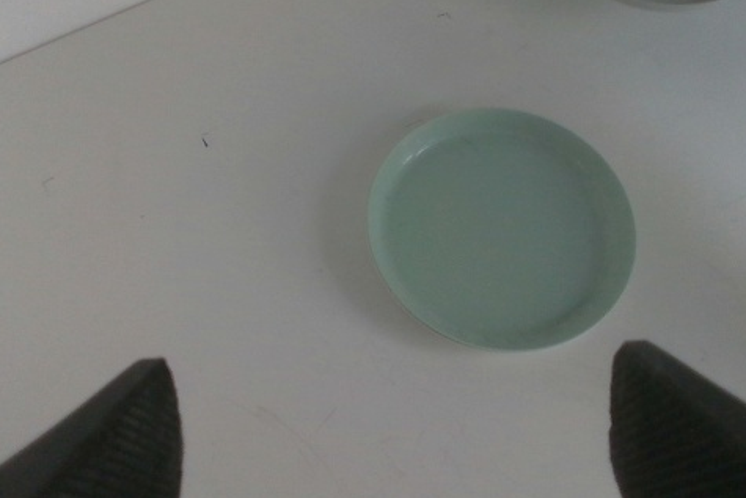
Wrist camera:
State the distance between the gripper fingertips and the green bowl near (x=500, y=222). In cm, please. ~41.8 cm.
